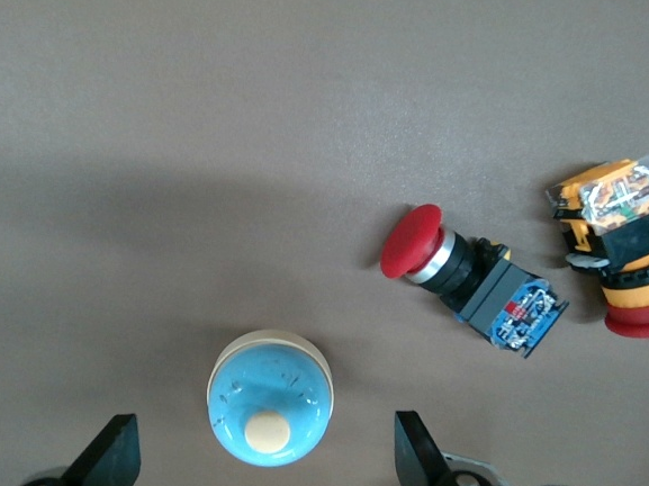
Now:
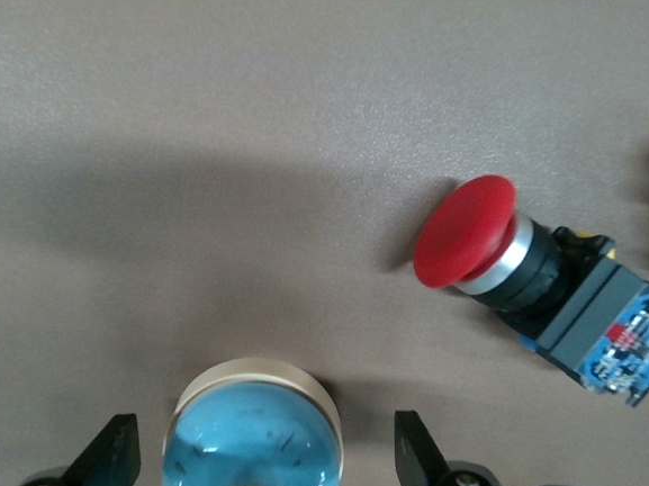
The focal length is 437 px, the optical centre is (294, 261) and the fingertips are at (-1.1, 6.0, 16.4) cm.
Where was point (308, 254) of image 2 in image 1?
[308, 256]
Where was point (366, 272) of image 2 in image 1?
[349, 269]
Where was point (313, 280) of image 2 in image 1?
[312, 274]
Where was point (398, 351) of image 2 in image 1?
[372, 324]
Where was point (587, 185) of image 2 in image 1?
[501, 209]
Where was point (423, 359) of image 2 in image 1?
[390, 330]
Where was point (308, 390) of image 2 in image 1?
[309, 351]
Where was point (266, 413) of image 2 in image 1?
[280, 362]
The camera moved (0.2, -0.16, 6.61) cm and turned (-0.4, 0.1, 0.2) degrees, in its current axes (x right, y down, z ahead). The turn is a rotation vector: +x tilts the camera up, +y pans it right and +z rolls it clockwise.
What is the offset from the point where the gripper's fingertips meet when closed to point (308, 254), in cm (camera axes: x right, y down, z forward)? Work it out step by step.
Same point in image 1: (308, 256)
Lens distortion: small
With the camera's turn undone = (308, 256) rotated by (0.4, -0.1, -0.2) degrees = (307, 253)
Disparity in x = 307 - 308 = -1 px, too small to triangulate
Depth by eye ≈ 15.0 cm
Right of the camera = (x - centre x) × depth / focal length = (308 - 294) × 15.0 / 437 = 0.5 cm
Down from the camera = (y - centre y) × depth / focal length = (254 - 261) × 15.0 / 437 = -0.2 cm
From the fingertips = (right, down, depth) - fingertips = (0.5, -0.2, 15.0) - (-1.1, 6.0, 16.4) = (1.6, -6.2, -1.4) cm
Between the fingers? no
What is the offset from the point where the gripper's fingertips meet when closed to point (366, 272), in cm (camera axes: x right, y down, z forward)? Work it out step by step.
Same point in image 1: (349, 269)
Lens distortion: small
With the camera's turn undone = (349, 269) rotated by (0.4, -0.1, -0.2) degrees = (348, 266)
Disparity in x = 348 - 366 = -18 px
Pixels from centre = 348 - 294 = 54 px
Depth = (focal length × move right - pixels from centre × move ahead) / disparity = (437 × 0.2 - 54 × 6.61) / (-18) = (87.4 - 356.94) / (-18) = -269.54 / (-18) = 15.0 cm
Right of the camera = (x - centre x) × depth / focal length = (366 - 294) × 15.0 / 437 = 2.5 cm
Down from the camera = (y - centre y) × depth / focal length = (272 - 261) × 15.0 / 437 = 0.4 cm
From the fingertips = (right, down, depth) - fingertips = (2.5, 0.4, 15.0) - (-1.1, 6.0, 16.4) = (3.6, -5.6, -1.4) cm
Between the fingers? no
